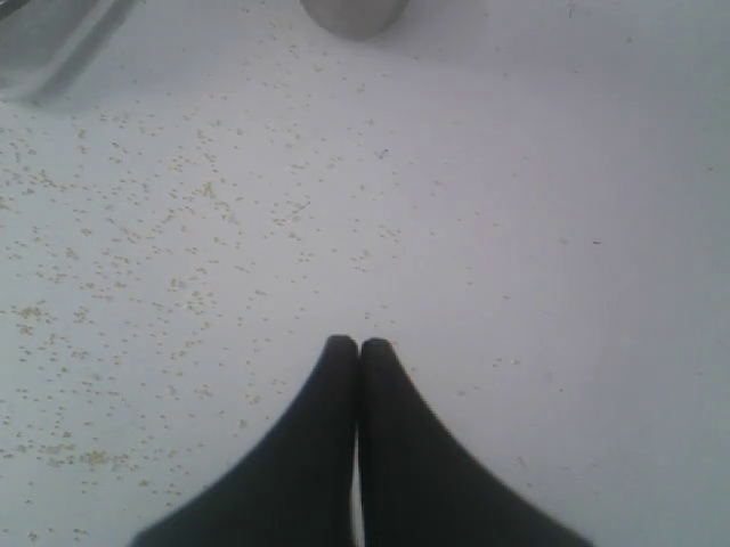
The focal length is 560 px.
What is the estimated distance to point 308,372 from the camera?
0.33 m

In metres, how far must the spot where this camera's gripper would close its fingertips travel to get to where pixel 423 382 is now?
0.22

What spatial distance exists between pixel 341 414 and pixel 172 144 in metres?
0.31

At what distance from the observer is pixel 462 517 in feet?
0.20

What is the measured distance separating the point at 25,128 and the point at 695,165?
43.2 cm

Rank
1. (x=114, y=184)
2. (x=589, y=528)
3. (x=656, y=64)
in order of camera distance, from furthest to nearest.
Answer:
(x=656, y=64) > (x=114, y=184) > (x=589, y=528)

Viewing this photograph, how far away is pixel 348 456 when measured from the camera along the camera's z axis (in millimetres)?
95

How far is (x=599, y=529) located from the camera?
12.56 inches

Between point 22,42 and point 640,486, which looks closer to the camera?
point 640,486

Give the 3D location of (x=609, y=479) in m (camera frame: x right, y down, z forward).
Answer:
(0.141, 0.132, 0.326)

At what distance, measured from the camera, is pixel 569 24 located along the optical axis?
392 millimetres

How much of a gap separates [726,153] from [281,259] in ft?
0.98

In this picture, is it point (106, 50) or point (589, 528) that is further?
point (106, 50)

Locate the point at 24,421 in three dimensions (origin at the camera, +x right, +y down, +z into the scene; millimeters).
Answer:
(-192, 97, 321)

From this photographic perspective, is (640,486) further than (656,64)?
No

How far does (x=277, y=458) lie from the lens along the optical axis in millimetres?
76

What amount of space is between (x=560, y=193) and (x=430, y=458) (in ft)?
1.04

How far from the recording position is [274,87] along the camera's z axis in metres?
0.37

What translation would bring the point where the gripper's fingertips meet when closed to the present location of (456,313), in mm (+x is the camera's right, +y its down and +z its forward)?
(58, 8, 224)

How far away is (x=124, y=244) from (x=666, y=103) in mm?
365

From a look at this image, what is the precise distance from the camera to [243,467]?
75mm

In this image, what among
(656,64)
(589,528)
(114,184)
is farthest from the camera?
(656,64)

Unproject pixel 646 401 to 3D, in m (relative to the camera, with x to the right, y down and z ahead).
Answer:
(0.167, 0.090, 0.337)

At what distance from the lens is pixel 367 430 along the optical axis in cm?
9.4

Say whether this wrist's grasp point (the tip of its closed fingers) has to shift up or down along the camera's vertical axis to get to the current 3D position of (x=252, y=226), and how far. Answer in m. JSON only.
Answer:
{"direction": "up", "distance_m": 0.046}

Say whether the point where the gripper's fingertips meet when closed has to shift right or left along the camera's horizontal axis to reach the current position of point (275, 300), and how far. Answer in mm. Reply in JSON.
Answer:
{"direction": "left", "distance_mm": 53}

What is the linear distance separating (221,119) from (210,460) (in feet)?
0.69
